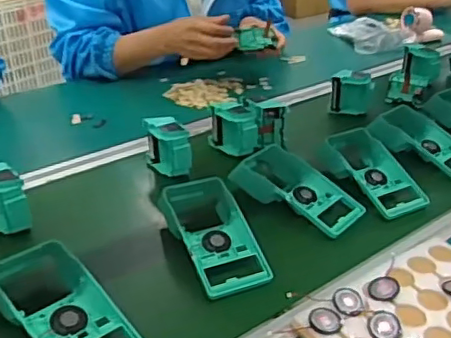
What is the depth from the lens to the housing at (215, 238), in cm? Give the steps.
Opposite edges: (185, 182), (242, 291)
True span across the line of sight ≈ 15.2 cm
Span in pixels = √((242 - 185)² + (291 - 182)²) = 123 px
Focal length ≈ 590 px
Distance = focal length × true span / span in pixels = 590 × 15.2 / 123 = 72.9 cm
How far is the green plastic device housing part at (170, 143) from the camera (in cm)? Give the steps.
Opposite edges: (168, 116), (168, 177)
True span across the line of sight ≈ 9.0 cm
Span in pixels = 177 - 116 = 61 px
Distance = focal length × true span / span in pixels = 590 × 9.0 / 61 = 87.0 cm
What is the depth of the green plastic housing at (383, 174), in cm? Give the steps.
Opposite edges: (331, 136), (417, 211)
True span across the line of sight ≈ 17.0 cm
Span in pixels = √((417 - 331)² + (211 - 136)²) = 114 px
Distance = focal length × true span / span in pixels = 590 × 17.0 / 114 = 88.0 cm
